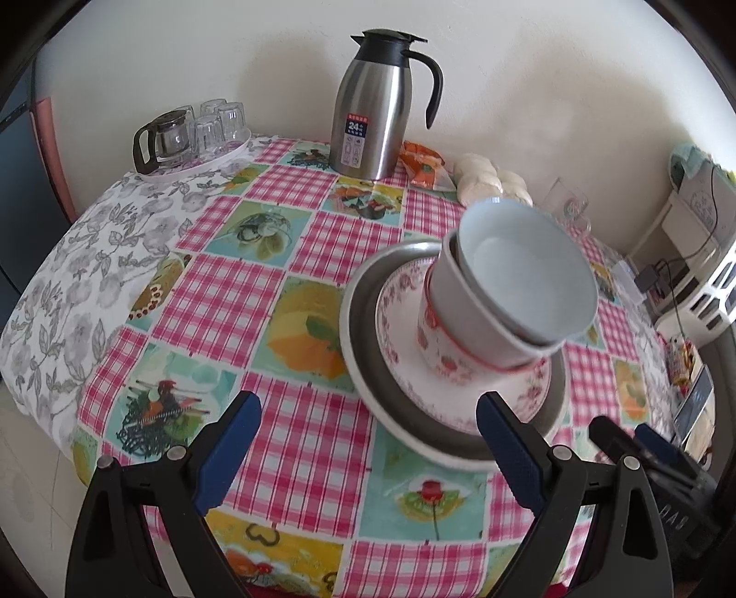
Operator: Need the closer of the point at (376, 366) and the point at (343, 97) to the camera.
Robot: the point at (376, 366)
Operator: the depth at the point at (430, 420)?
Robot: 18.5 cm
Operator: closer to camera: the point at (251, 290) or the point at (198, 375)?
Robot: the point at (198, 375)
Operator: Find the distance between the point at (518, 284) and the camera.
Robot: 18.1 cm
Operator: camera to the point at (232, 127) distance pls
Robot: 44.1 cm
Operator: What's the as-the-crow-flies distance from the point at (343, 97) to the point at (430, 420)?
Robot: 46.1 cm
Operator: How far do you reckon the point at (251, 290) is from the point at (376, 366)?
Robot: 17.4 cm
